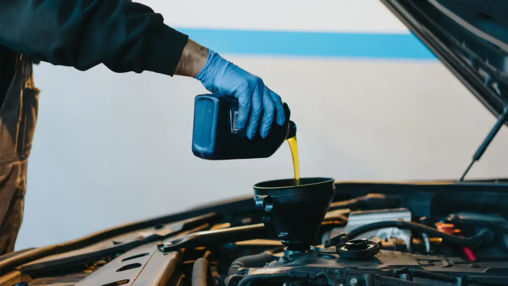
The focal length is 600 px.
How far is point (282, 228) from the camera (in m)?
1.084
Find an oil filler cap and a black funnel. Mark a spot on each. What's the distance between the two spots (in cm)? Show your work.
Oil filler cap: pixel (357, 249), depth ≈ 103.6 cm
Black funnel: pixel (295, 208), depth ≈ 104.8 cm
Difference in the image plane ≈ 12.8 cm
Depth difference = 104.8 - 103.6 = 1.2 cm
Distance = √(difference in the image plane² + depth difference²) = √(12.8² + 1.2²) = 12.9 cm
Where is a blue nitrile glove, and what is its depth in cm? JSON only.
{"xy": [244, 93], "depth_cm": 113.7}
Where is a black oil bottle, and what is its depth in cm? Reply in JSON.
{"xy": [227, 134], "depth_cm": 110.6}
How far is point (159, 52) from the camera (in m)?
1.102
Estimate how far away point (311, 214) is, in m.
1.068
